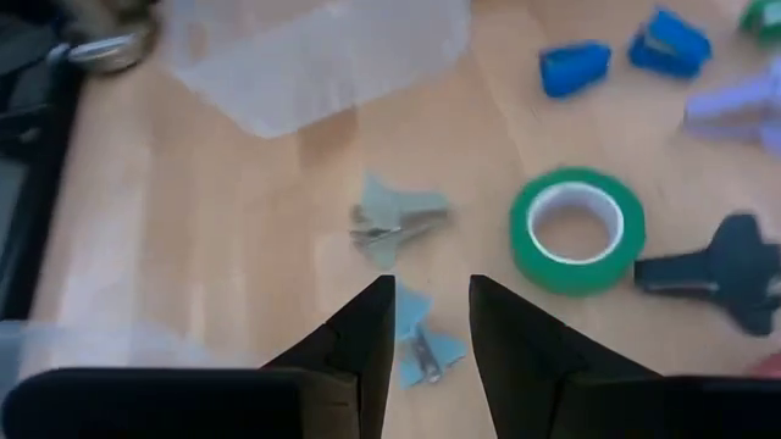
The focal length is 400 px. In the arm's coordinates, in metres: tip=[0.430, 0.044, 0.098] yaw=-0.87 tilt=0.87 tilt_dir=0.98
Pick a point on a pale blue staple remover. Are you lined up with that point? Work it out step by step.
Pale blue staple remover: pixel (417, 345)
Where the gripper would land if it went straight down: (480, 353)
Offset right in the picture: about -0.032 m
Offset up in the picture: about 0.006 m
Picture right, in the arm's axes = (cos(yaw), sin(yaw)) = (cos(-0.87), sin(-0.87)) = (0.645, -0.764)
Picture up, in the arm's axes = (-sin(yaw), cos(yaw)) = (0.764, 0.645)
Move = offset right * picture right + offset up * picture up = -0.032 * (0.645, -0.764) + 0.006 * (0.764, 0.645) = (-0.016, 0.028) m
Goal = tip + move = (0.430, 0.044) + (-0.016, 0.028) = (0.414, 0.072) m
Length of the move = sqrt((-0.016)^2 + 0.028^2) = 0.032 m
Lined up (within 0.02 m)? 0.032 >= 0.02, so no
